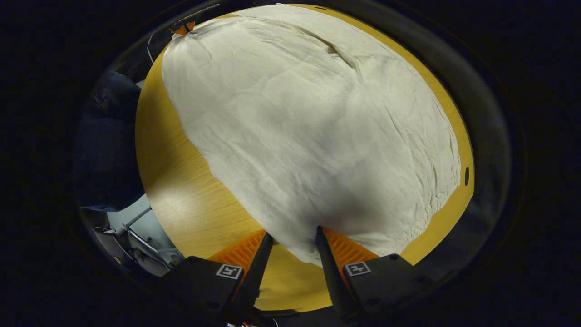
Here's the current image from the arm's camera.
The table at (181,190) is at a depth of 14 centimeters.
From the lens, the point at (203,132) is about 13 centimeters away.
Relative to the camera, the point at (350,153) sits at a depth of 14 centimeters.
From the viewpoint of this photo, the point at (287,60) is 13 centimeters away.
The point at (278,215) lies at a distance from the table at (181,190) of about 13 centimeters.
By my estimate, the point at (357,216) is 14 centimeters from the camera.
The point at (370,89) lies at a distance from the point at (357,216) of about 16 centimeters.
